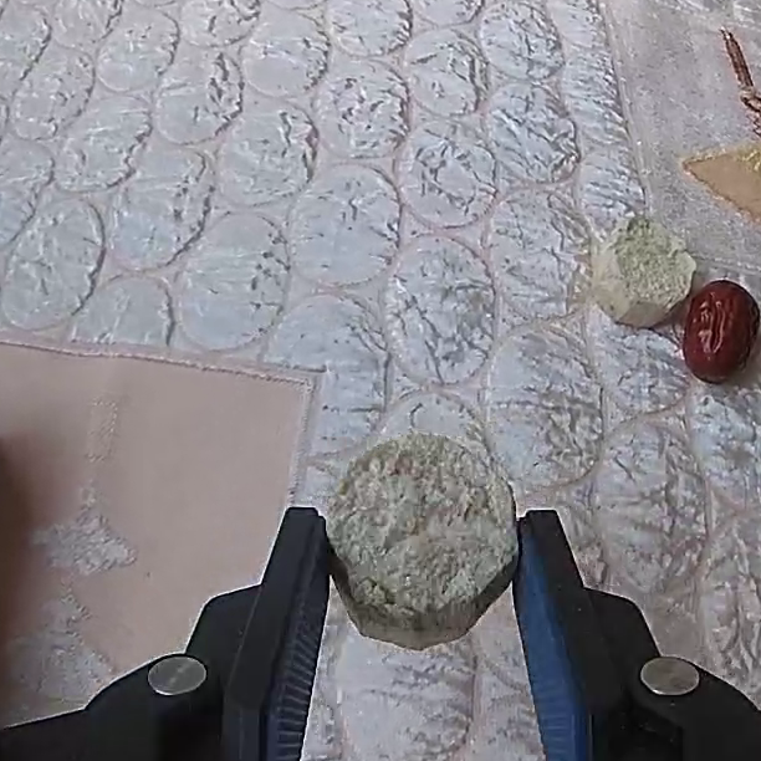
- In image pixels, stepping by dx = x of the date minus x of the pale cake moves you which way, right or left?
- Right.
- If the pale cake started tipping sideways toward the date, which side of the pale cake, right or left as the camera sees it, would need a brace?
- Right.
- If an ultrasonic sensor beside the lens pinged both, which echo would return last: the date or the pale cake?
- The date.
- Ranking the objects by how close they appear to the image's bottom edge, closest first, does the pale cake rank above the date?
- Yes.
